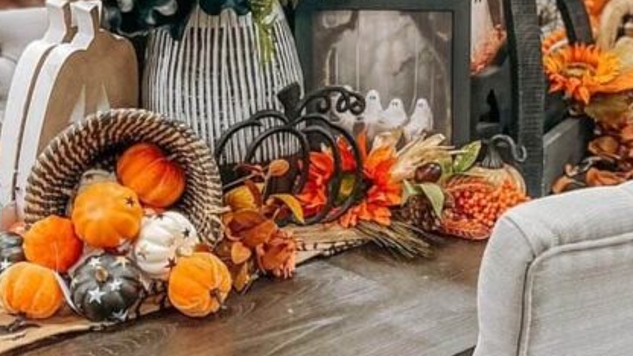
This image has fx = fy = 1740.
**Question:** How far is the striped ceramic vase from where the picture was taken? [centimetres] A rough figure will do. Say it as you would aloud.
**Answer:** Two hundred sixty-three centimetres.

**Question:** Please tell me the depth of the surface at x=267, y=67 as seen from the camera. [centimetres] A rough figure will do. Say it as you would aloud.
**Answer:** Two hundred sixty-six centimetres.

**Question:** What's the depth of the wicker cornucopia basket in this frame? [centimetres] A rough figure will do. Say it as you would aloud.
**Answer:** Two hundred forty-six centimetres.

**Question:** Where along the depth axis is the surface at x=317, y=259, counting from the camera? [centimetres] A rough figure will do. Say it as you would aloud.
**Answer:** Two hundred sixty centimetres.

